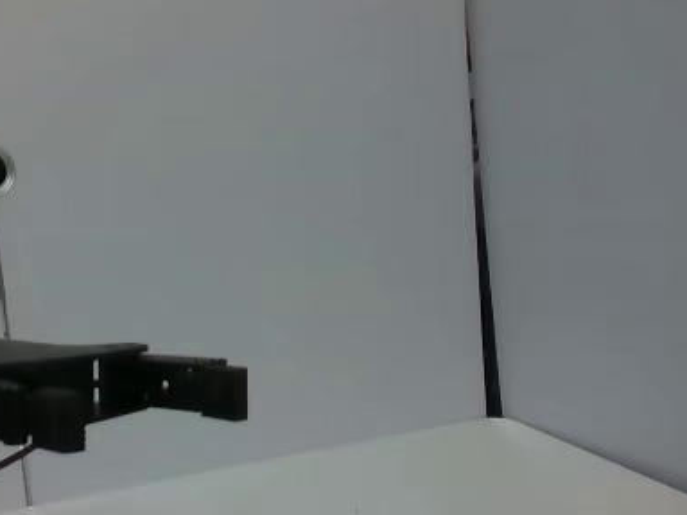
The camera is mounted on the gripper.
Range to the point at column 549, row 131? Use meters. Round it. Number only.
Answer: 0.85
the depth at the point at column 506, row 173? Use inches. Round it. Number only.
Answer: 36
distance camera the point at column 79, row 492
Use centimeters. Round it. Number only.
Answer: 83
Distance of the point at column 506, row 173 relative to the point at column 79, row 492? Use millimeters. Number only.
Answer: 430
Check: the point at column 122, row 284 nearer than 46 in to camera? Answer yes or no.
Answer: Yes.
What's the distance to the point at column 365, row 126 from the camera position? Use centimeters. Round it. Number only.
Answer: 89
